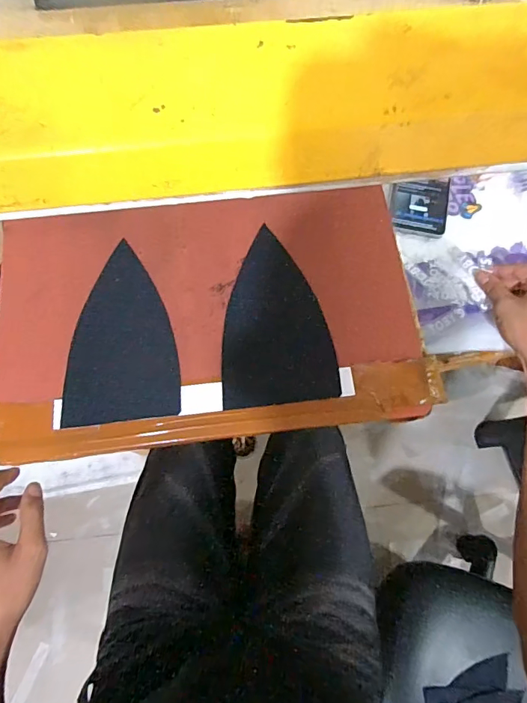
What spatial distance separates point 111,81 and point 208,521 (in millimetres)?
590

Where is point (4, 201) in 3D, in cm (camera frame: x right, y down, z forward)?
(-9.2, -5.4, 15.2)

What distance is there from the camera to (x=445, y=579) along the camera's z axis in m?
0.836

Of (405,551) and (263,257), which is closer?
(263,257)

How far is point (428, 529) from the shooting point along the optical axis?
1192mm

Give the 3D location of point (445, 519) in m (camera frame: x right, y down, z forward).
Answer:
(0.471, 0.431, 1.207)

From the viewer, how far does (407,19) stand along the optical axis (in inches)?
6.35

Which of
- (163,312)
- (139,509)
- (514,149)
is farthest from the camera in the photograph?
(139,509)

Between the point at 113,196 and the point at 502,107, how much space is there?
0.145 meters

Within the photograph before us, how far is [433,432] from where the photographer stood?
49.92 inches

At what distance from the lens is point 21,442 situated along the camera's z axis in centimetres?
37.3

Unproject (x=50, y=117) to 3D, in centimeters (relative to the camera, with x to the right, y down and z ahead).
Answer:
(-7.3, -8.0, 14.5)

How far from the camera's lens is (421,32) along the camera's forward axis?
160 mm

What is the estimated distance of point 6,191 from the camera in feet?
0.493

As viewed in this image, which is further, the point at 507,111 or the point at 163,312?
the point at 163,312

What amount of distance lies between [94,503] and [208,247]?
42.38 inches

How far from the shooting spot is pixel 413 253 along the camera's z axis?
22.73 inches

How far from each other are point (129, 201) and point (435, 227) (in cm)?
51.1

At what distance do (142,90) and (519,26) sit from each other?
0.143 metres

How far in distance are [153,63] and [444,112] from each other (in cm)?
10.6

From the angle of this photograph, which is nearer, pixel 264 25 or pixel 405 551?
pixel 264 25

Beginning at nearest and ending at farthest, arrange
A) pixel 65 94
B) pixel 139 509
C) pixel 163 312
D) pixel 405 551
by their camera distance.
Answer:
1. pixel 65 94
2. pixel 163 312
3. pixel 139 509
4. pixel 405 551

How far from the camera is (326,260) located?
1.379 ft
